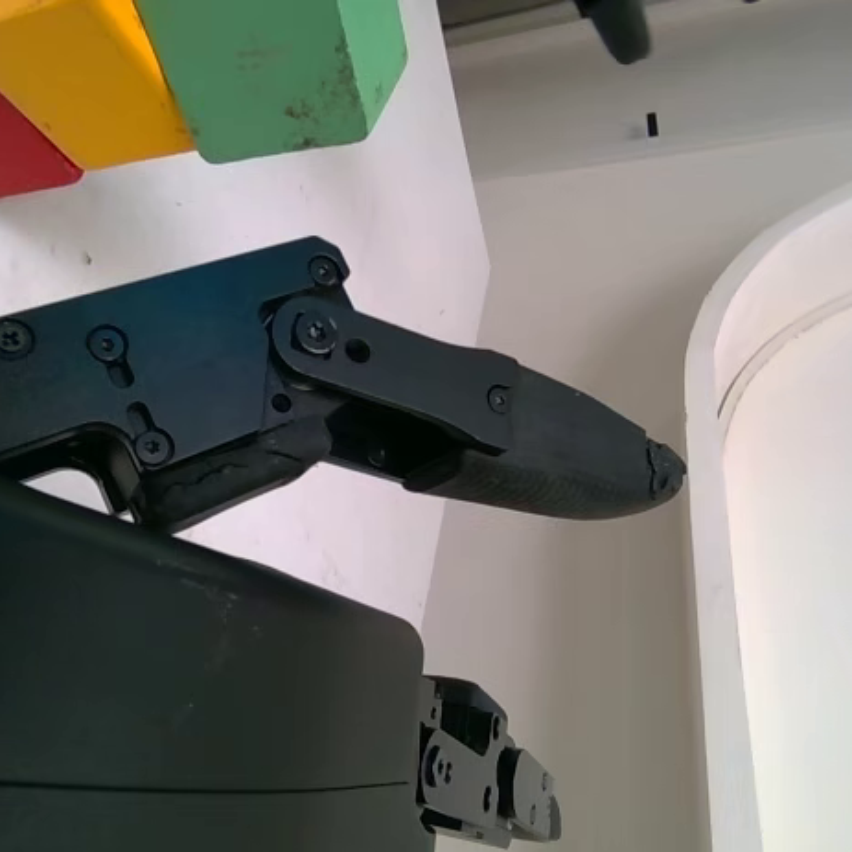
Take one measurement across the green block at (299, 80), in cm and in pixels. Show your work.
Real size: about 5.8 cm
Endpoints: (170, 80), (396, 80)
Apparent size = 396 - 170 = 226 px
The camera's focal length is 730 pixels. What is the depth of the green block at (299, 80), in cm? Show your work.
Distance = focal length * real size / apparent size = 730 * 5.8 / 226 = 18.7 cm
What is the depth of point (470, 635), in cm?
109.9
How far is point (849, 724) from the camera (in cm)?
81.0
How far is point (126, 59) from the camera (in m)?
0.167
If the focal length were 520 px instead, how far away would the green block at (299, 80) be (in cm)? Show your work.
Distance = focal length * real size / apparent size = 520 * 5.8 / 226 = 13.3 cm
